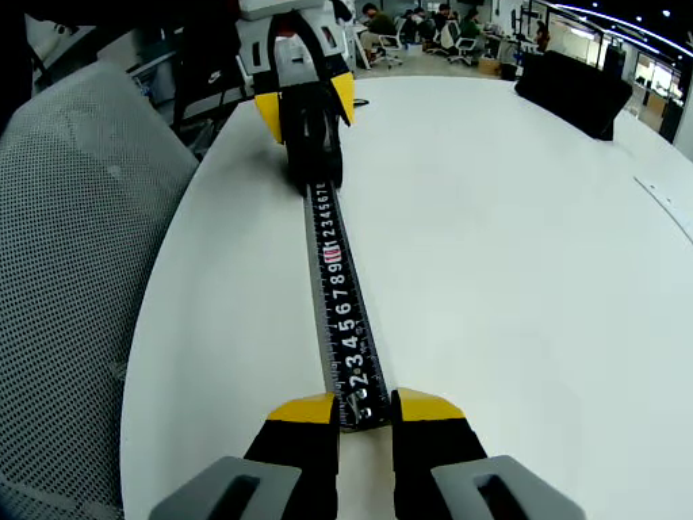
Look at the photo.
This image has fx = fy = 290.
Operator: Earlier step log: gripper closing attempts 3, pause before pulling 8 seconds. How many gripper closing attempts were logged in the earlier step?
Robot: The log recorded 3 gripper closing attempts.
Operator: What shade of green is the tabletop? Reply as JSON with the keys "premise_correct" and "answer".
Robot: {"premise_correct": false, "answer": "The tabletop is not green; it is white."}
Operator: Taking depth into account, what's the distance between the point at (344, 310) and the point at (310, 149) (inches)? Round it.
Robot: 5
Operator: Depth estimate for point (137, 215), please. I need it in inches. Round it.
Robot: 9
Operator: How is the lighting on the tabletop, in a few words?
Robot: Bright and fairly even.
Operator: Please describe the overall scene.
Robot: A gripper with yellow-tipped fingers holds the near end of a black measuring tape on a white table, while another yellow-and-black gripper is at the far end. A grey mesh surface is on the left, and people are sitting in an office in the background.
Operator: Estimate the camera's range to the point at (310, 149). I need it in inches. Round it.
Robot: 8
